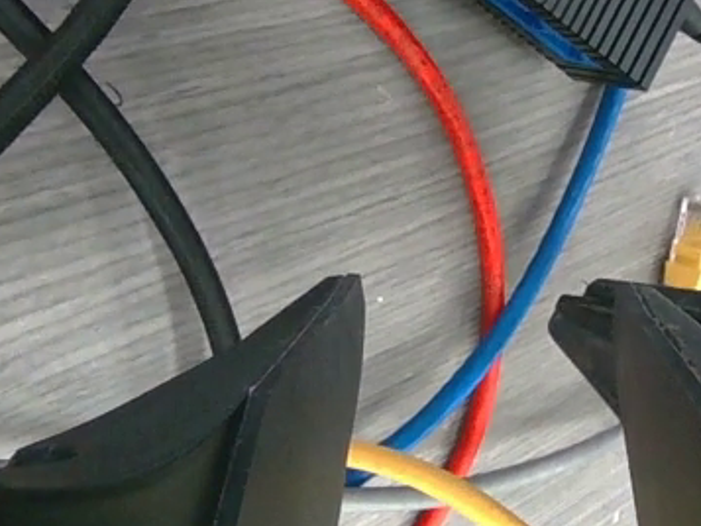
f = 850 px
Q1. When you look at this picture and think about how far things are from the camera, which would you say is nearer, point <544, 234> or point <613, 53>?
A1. point <613, 53>

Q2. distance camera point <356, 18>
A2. ~18.6 centimetres

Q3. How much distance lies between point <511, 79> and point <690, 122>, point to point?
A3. ~7.5 centimetres

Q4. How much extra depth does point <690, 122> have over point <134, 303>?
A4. ~6.2 centimetres

